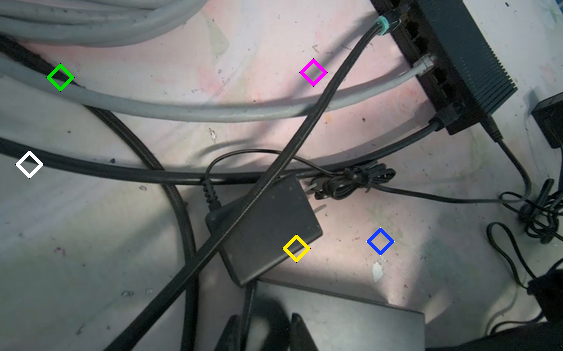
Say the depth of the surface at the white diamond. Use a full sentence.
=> Relative to the camera, the surface at the white diamond sits at a depth of 8.9 centimetres.
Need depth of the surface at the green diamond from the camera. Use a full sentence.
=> From the lens, the surface at the green diamond is about 10.2 centimetres away.
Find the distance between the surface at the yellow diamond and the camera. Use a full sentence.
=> The camera's distance to the surface at the yellow diamond comes out to 10.3 centimetres.
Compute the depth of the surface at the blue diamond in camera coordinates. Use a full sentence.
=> The camera sees the surface at the blue diamond at a depth of 15.9 centimetres.
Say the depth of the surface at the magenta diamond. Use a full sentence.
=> From the viewpoint of this photo, the surface at the magenta diamond is 17.2 centimetres away.
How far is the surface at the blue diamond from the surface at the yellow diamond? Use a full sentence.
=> distance from the surface at the blue diamond to the surface at the yellow diamond is roughly 8.5 centimetres
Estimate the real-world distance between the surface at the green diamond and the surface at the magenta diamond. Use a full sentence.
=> The segment joining the surface at the green diamond and the surface at the magenta diamond has a length of 15.0 centimetres.
